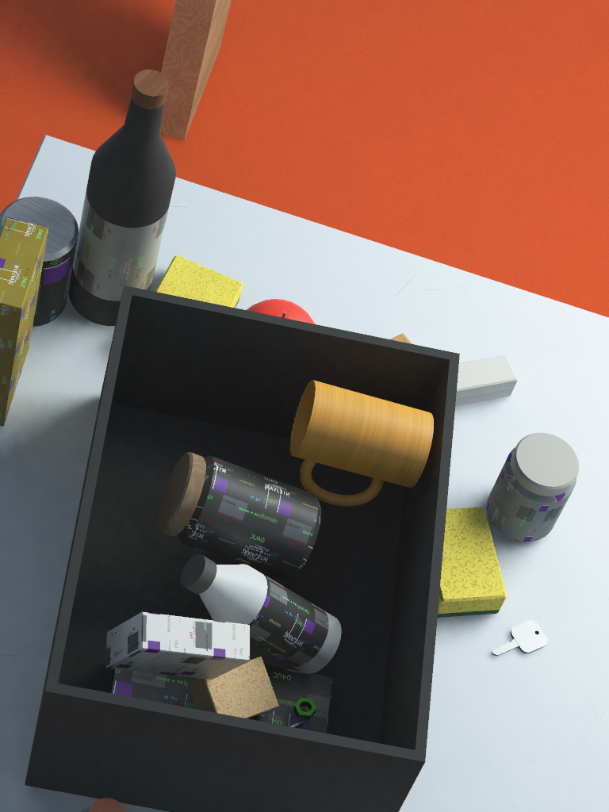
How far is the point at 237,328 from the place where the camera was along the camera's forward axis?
203.8 centimetres

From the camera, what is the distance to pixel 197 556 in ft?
6.296

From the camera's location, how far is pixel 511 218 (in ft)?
11.946

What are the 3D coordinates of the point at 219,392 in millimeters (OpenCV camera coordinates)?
(-77, -12, 2119)

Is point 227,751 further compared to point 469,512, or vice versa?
point 469,512

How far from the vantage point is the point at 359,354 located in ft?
6.726

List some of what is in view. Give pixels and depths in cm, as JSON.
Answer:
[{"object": "bottle", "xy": [266, 612], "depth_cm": 192.4}, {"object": "nut", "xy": [305, 703], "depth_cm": 195.6}]

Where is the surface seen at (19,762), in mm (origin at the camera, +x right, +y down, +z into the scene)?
(-237, 296, 1936)

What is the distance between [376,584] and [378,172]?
5.360 ft

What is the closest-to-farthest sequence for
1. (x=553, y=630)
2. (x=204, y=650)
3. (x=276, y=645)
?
(x=204, y=650) < (x=276, y=645) < (x=553, y=630)

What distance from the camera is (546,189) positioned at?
3689 millimetres

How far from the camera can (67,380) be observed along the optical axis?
2.159 metres

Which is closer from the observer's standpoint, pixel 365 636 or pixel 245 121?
pixel 365 636

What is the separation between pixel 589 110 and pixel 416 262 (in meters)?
1.564

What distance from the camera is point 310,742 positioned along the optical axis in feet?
5.938

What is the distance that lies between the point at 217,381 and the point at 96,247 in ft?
0.539

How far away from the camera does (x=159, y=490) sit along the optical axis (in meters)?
2.108

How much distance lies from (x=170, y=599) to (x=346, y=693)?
174 millimetres
